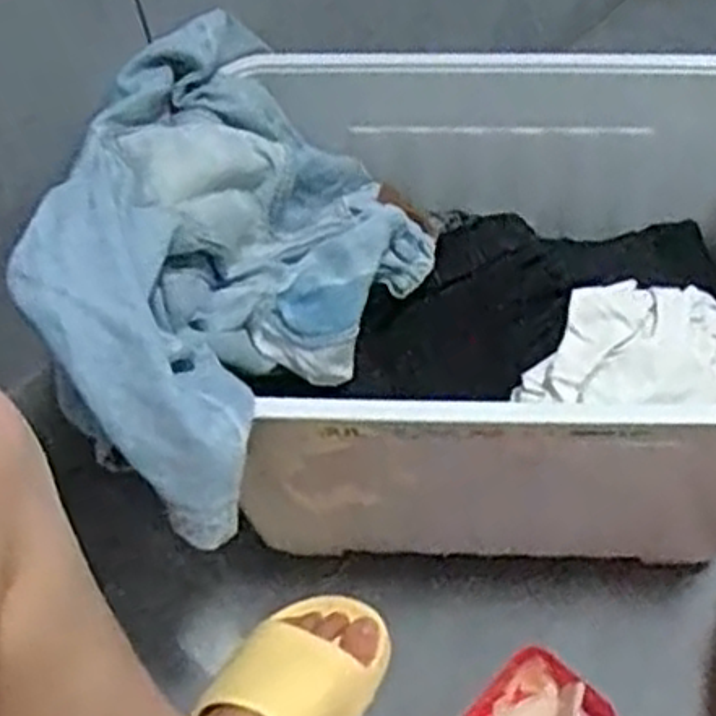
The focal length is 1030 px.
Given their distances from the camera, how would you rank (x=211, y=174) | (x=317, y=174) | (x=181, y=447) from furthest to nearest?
(x=317, y=174)
(x=211, y=174)
(x=181, y=447)

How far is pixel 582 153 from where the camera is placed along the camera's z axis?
2.622 feet

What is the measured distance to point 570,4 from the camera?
3.835 feet

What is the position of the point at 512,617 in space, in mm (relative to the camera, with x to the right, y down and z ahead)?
(122, 204, 813)

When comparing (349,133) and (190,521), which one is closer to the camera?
(190,521)

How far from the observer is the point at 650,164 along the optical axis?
79.7 cm

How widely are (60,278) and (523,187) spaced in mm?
410

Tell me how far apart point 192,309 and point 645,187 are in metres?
0.398

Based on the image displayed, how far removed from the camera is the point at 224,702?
0.722 metres

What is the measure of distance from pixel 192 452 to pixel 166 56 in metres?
0.315

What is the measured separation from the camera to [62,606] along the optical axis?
1.652 feet

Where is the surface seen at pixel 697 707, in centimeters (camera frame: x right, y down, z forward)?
(25.0, 25.6, 75.1)

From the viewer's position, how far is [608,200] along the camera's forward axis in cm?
83.2

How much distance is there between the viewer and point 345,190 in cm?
76.4

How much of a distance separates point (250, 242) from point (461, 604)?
1.106 ft

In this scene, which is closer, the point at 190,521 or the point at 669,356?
the point at 190,521

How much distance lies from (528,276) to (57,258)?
0.341 m

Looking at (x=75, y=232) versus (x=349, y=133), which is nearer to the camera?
(x=75, y=232)

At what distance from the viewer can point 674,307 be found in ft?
2.401

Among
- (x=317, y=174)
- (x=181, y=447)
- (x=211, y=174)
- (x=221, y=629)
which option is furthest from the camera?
(x=221, y=629)

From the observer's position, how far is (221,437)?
21.67 inches

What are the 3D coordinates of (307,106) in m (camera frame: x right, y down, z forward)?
(-0.038, -0.191, 0.780)

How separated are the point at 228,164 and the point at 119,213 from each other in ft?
0.297
